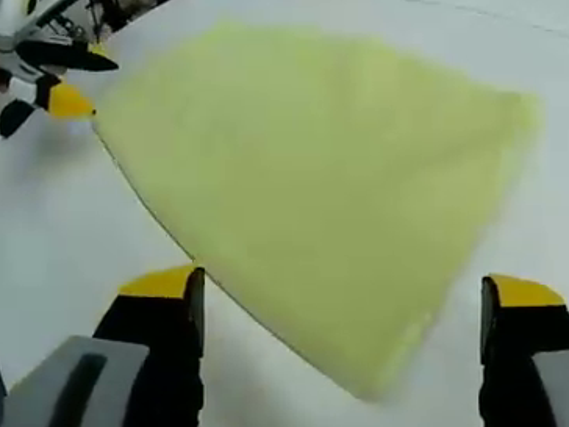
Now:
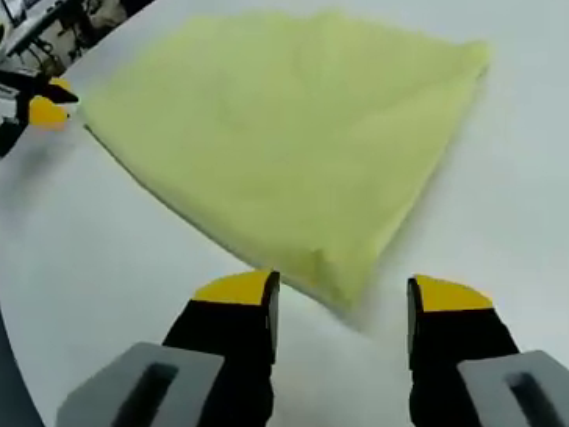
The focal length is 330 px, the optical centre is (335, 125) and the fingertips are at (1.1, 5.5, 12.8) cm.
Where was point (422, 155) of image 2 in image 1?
[465, 223]
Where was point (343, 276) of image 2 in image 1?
[372, 365]
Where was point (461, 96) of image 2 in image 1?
[508, 154]
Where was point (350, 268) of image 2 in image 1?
[380, 353]
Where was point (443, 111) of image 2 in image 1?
[488, 171]
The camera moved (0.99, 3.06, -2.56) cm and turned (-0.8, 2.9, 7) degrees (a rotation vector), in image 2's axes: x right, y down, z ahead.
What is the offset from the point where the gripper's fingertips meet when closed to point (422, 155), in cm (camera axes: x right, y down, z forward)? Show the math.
Same point in image 1: (465, 223)
Lens distortion: too large to triangulate
Depth ≈ 17.1 cm
Right of the camera ≈ 4.7 cm
Down from the camera ≈ 1.6 cm
Offset = (right, down, depth) - fingertips = (4.7, 1.6, 17.1) - (1.1, 5.5, 12.8) = (3.6, -3.9, 4.3) cm
Between the fingers? no
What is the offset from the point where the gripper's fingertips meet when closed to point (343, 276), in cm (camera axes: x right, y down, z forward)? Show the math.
Same point in image 1: (372, 365)
Lens distortion: too large to triangulate
Depth ≈ 13.3 cm
Right of the camera ≈ 0.3 cm
Down from the camera ≈ 6.6 cm
Offset = (right, down, depth) - fingertips = (0.3, 6.6, 13.3) - (1.1, 5.5, 12.8) = (-0.8, 1.1, 0.5) cm
Between the fingers? maybe
